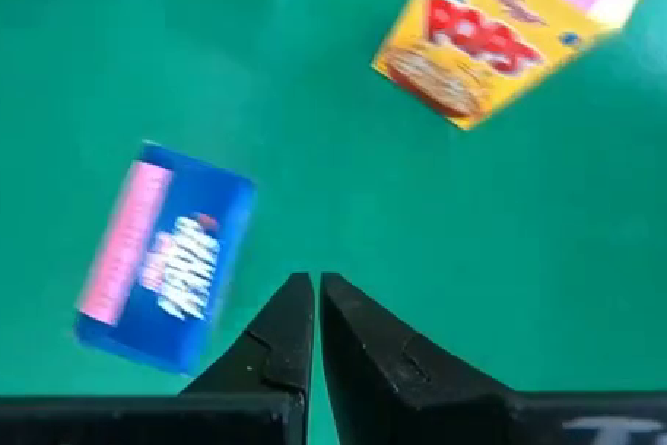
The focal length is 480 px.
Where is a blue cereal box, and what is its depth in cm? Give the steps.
Location: (159, 273)
Opposite edges: (131, 357), (198, 162)
Apparent span = √((198 − 131)² + (357 − 162)²) = 206 px
Physical span ≈ 6.8 cm
Distance = focal length × physical span / apparent span = 480 × 6.8 / 206 = 15.8 cm
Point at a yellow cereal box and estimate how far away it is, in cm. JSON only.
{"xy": [504, 15], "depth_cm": 21.0}
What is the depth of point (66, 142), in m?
0.28
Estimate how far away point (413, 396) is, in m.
0.06
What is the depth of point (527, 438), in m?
0.04
